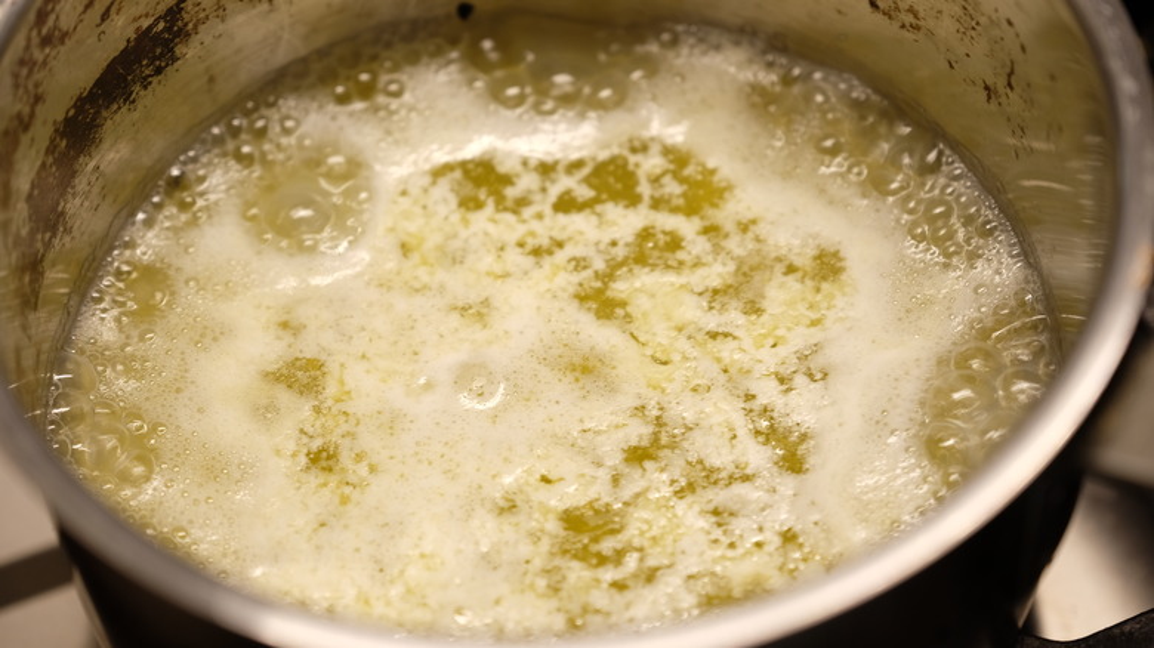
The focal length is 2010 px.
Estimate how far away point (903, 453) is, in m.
0.299
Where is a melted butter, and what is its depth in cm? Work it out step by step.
Pixel: (552, 335)
Edge pixels: (56, 372), (1040, 290)
Apparent size = √((1040 - 56)² + (372 - 290)²) = 987 px
Actual size ≈ 15.5 cm
Distance from the camera = focal length × actual size / apparent size = 2010 × 15.5 / 987 = 31.6 cm
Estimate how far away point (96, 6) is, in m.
0.307
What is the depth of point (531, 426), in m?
0.304
